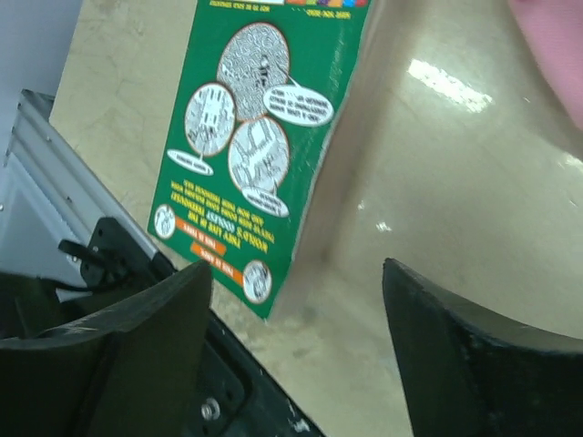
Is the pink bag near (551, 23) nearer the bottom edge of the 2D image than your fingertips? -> No.
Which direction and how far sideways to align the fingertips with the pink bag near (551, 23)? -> Right: 10.6cm.
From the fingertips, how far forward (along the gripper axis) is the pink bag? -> 7.6cm.
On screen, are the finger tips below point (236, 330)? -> No.
